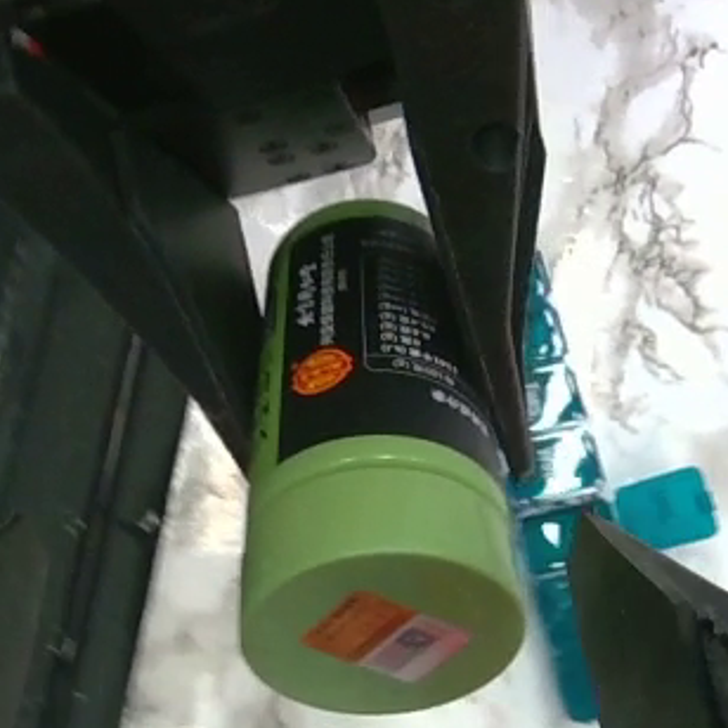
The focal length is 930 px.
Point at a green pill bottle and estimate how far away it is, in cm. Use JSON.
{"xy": [379, 575], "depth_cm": 14.7}
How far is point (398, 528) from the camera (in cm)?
14.7
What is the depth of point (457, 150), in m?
0.154
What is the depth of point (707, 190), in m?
0.430
